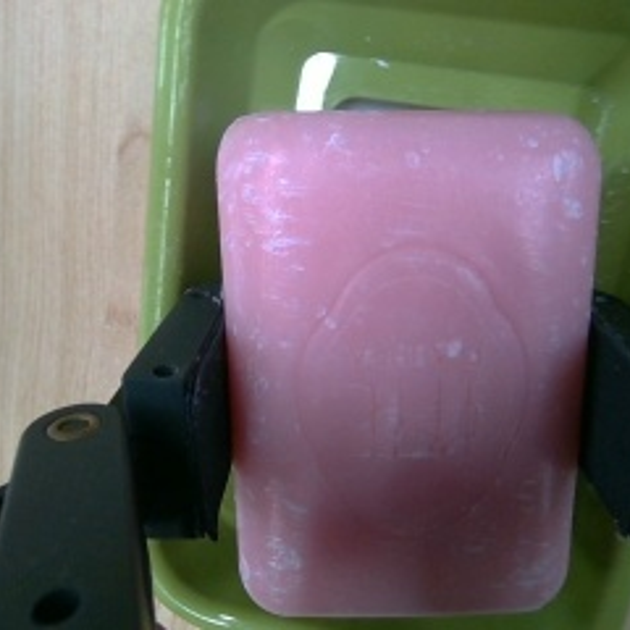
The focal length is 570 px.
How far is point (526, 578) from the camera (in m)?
0.082
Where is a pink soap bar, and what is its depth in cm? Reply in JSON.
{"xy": [410, 216], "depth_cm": 7.1}
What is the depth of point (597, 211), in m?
0.074
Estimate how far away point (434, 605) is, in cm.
8.4
